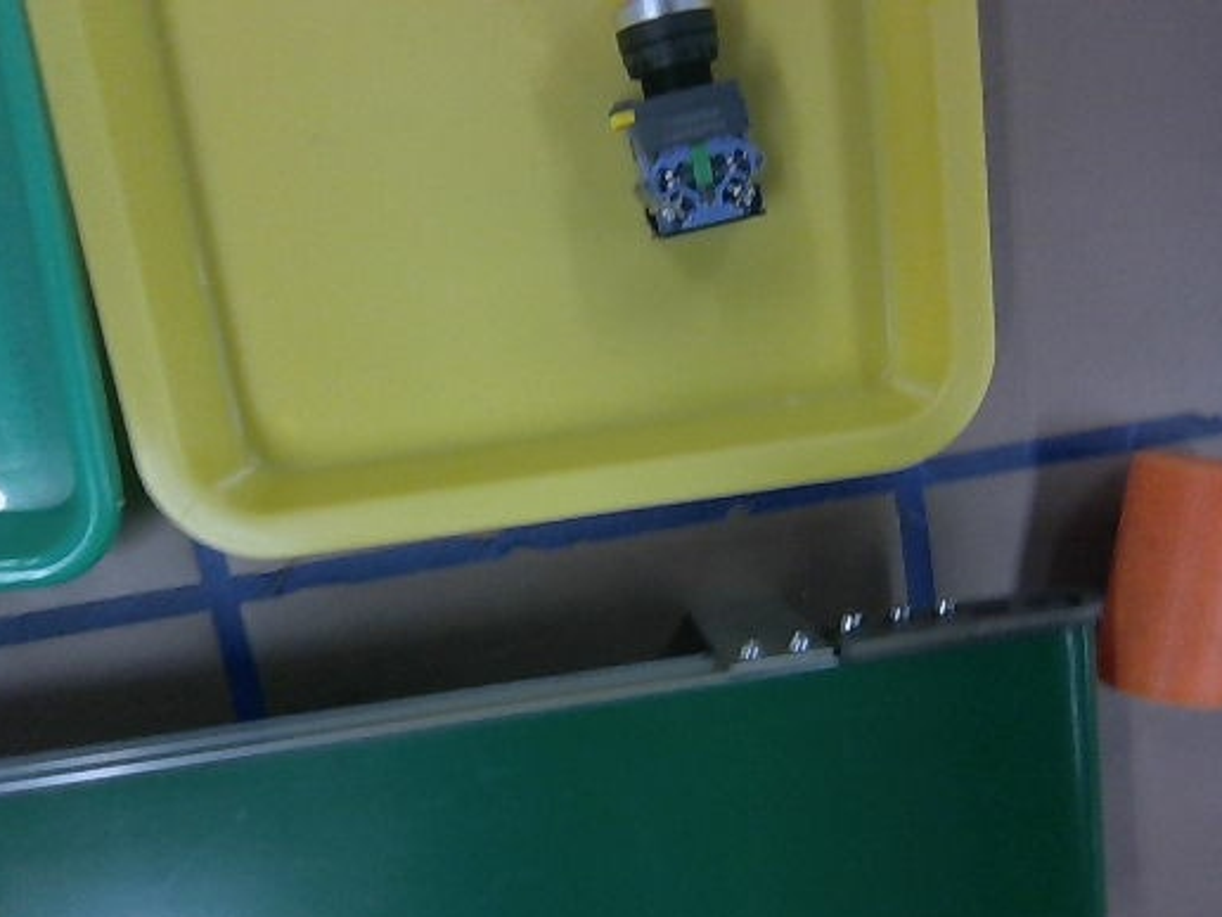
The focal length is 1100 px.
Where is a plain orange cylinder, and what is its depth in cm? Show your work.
Pixel: (1194, 527)
Endpoints: (1160, 699), (1208, 460)
Size in pixels = sqrt((1208 - 1160)^2 + (699 - 460)^2) = 244 px
True size ≈ 7.8 cm
Depth = focal length * true size / size in pixels = 1100 * 7.8 / 244 = 35.2 cm
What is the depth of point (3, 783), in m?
0.310
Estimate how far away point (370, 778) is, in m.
0.314
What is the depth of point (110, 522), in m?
0.334
